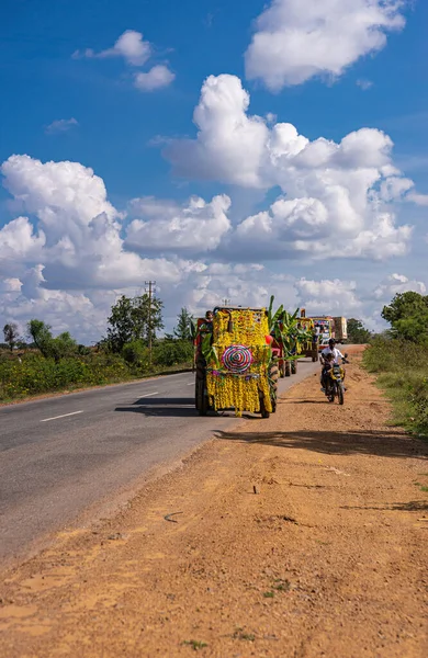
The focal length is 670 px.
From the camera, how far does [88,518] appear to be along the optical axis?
705 centimetres

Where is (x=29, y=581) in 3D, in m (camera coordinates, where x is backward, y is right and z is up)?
(-5.06, -1.39, -1.91)

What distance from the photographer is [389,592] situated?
4836mm

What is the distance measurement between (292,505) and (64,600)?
349cm

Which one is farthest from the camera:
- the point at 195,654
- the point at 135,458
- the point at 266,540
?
the point at 135,458

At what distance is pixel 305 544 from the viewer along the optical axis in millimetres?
6012

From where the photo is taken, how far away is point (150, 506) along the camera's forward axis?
757cm

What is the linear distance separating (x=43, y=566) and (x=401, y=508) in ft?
13.2

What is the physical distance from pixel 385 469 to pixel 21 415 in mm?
11956

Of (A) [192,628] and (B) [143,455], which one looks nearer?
(A) [192,628]

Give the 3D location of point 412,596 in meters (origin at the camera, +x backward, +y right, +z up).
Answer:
(-4.78, 1.41, -1.90)

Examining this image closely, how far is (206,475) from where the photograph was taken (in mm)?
9461

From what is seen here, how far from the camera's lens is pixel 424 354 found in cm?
3603

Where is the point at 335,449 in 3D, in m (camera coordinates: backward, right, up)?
(-11.94, 2.16, -2.14)

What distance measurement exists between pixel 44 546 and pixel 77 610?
1.68 m

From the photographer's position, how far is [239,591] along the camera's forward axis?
15.7 feet

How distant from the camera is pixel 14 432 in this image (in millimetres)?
14609

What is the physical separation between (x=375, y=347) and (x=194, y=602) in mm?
47898

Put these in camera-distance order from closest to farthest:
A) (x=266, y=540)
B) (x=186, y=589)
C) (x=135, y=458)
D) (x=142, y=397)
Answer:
(x=186, y=589) → (x=266, y=540) → (x=135, y=458) → (x=142, y=397)

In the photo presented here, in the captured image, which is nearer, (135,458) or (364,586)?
(364,586)

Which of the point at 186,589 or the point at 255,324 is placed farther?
the point at 255,324

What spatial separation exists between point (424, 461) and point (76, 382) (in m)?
25.7

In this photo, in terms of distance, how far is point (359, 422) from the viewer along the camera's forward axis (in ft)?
51.9
